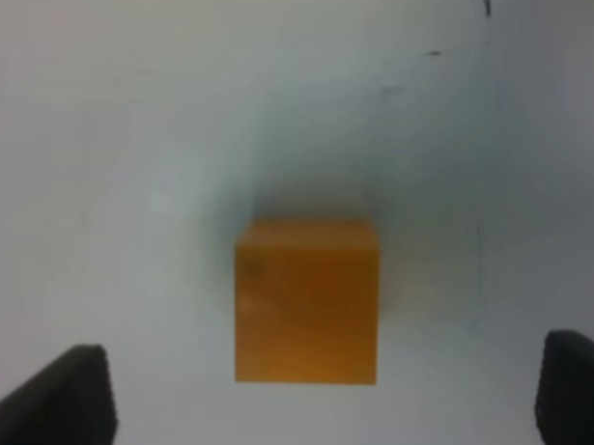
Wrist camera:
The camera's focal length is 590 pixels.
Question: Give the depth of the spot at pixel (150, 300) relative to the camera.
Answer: Roughly 20.1 centimetres from the viewpoint.

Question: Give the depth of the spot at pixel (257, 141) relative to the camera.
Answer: I'd estimate 19.3 centimetres.

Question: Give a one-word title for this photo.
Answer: Cube

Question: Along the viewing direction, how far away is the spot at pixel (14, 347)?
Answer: 20.5 centimetres or so.

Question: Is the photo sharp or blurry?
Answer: The photo is somewhat blurry and soft.

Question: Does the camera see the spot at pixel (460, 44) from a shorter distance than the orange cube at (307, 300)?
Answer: no

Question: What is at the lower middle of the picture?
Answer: It is an orange cube on a pale surface.

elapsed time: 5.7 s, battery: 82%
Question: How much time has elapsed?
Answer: The elapsed time is 5.7 s.

